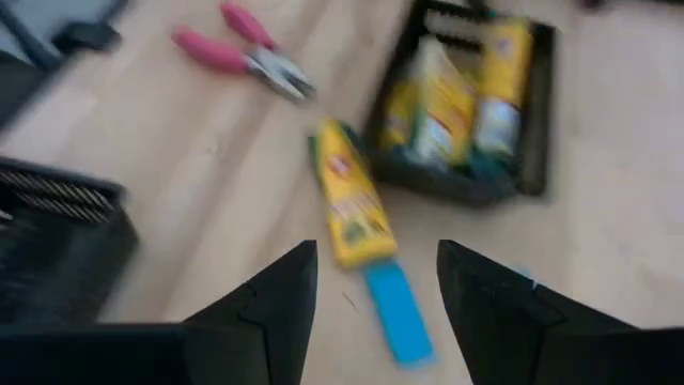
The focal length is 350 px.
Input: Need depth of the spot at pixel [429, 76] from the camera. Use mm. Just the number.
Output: 228
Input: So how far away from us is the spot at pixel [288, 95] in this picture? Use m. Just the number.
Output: 0.279
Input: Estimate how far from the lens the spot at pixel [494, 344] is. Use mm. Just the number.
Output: 74
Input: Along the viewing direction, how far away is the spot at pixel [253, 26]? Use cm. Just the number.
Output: 29.3
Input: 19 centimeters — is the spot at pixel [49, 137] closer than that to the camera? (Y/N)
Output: N.
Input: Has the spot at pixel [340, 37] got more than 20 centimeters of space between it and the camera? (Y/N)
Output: Y.
